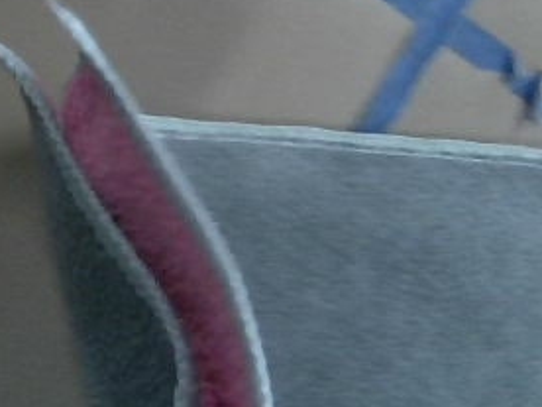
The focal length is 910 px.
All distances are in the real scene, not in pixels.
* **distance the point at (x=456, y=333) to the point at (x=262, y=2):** 11 cm
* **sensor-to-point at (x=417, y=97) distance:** 26 cm
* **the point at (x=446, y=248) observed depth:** 26 cm
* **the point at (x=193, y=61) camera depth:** 24 cm
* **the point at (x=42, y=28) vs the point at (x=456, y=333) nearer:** the point at (x=42, y=28)
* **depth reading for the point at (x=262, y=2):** 24 cm
